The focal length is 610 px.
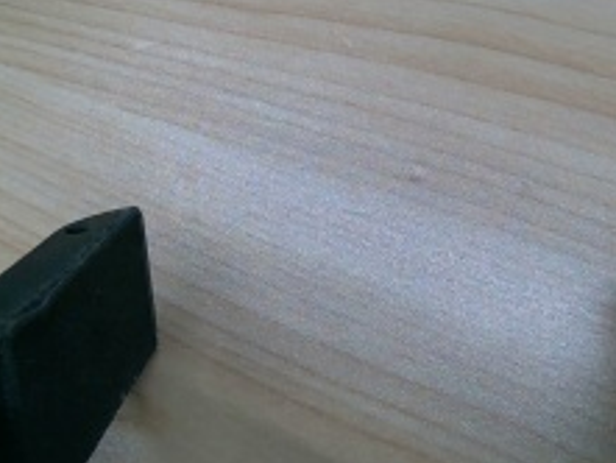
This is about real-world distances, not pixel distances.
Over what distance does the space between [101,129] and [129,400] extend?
5.5 cm

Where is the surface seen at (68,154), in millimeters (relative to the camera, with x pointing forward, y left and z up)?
(124, 47, 15)

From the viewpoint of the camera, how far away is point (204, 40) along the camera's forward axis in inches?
5.24

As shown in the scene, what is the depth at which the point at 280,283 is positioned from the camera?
0.355ft

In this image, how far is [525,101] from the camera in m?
0.119

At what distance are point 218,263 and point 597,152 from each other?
0.075m

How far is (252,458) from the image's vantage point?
0.317ft

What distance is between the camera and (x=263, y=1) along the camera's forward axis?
137 millimetres

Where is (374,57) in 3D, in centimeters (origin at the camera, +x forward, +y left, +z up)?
(12.7, -1.4, 3.7)

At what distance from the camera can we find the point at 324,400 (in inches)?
3.89

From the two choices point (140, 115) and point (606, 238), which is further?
point (140, 115)

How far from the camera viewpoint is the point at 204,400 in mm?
101

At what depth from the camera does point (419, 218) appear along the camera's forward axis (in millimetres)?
111

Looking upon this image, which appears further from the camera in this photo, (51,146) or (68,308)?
(51,146)

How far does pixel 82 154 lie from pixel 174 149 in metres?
0.018

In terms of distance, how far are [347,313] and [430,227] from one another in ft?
0.073

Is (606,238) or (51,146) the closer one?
(606,238)

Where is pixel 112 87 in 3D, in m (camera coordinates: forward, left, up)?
(0.130, 0.041, 0.030)

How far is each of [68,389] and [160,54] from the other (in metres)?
0.084

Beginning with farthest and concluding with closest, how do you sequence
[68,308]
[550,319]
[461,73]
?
[461,73] > [550,319] > [68,308]

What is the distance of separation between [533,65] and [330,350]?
0.072m

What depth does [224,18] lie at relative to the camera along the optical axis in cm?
13.6

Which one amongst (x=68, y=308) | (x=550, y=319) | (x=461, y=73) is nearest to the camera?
(x=68, y=308)
